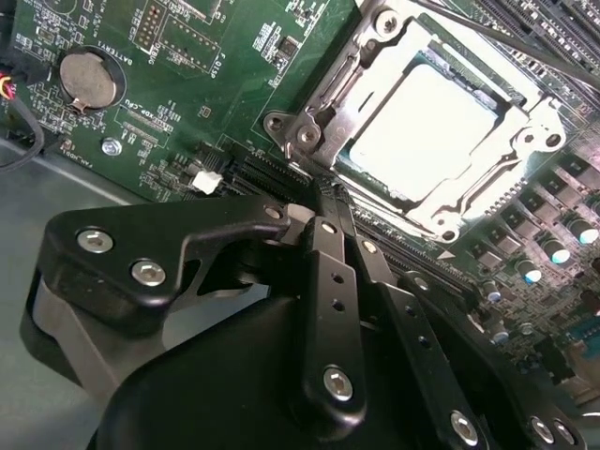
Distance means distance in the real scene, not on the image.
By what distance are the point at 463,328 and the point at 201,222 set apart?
7.7 cm

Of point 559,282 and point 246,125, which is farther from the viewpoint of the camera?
point 559,282

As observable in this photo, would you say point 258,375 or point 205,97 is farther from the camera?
point 205,97

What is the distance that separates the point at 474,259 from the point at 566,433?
0.353 feet

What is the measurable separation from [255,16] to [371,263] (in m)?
0.09

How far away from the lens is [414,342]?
3.20 inches

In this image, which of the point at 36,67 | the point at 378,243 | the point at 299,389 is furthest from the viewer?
the point at 378,243

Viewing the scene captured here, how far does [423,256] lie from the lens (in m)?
0.18

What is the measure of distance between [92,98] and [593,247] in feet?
0.74

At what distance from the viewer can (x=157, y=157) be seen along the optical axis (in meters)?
0.16

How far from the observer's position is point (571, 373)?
0.19 metres

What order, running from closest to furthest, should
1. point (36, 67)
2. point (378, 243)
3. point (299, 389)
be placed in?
point (299, 389) < point (36, 67) < point (378, 243)

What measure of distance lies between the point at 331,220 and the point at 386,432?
7.3cm

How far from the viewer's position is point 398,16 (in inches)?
4.66

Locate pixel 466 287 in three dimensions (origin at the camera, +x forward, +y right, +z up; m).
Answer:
(0.183, 0.083, -0.032)

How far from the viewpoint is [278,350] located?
7.3 centimetres

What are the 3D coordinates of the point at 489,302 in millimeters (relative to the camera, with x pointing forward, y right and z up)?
(189, 98, -40)

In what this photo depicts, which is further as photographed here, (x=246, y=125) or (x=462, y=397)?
(x=246, y=125)

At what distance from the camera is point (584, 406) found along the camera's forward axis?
0.19 metres

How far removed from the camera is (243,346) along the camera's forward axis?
70 millimetres

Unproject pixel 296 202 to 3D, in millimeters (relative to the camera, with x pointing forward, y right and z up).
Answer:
(165, -1, 9)

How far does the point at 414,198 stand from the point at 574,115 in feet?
0.22

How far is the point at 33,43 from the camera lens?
13.3cm
